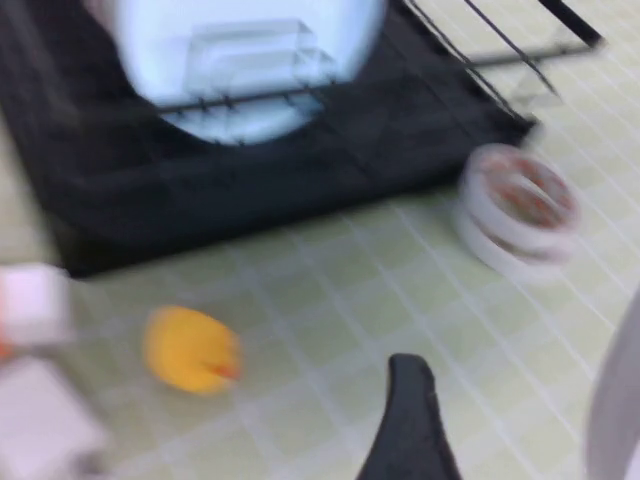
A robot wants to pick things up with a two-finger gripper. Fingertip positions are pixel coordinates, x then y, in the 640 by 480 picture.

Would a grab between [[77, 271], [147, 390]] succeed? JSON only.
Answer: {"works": false, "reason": "misses"}

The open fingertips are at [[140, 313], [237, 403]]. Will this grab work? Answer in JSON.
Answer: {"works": true}

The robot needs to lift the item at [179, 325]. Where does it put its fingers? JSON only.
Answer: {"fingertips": [[149, 298], [235, 413]]}

